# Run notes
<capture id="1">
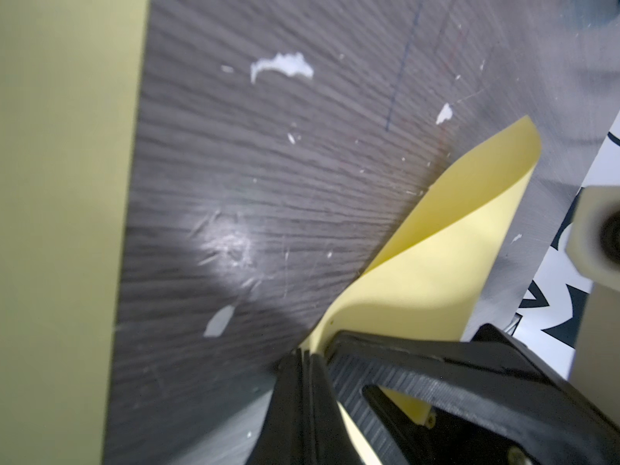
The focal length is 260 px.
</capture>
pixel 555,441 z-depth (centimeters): 7.7
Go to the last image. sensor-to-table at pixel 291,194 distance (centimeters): 6.8
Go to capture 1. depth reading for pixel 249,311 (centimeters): 7.4
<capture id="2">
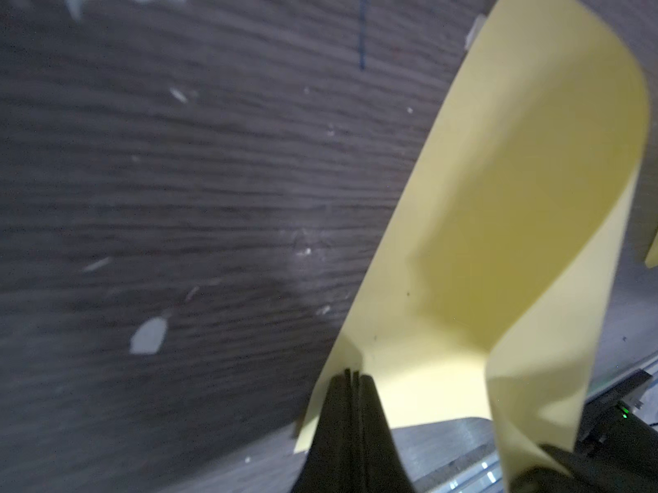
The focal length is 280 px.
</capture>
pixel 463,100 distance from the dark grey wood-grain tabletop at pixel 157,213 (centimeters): 7.4
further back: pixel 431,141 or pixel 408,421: pixel 408,421
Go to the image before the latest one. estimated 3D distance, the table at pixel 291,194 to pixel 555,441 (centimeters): 9.6
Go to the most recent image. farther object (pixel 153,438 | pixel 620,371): pixel 620,371
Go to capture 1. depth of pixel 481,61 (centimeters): 10.6
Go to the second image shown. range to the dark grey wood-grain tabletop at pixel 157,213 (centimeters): 5.4
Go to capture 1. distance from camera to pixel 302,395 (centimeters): 7.7
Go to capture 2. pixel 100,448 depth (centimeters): 6.8
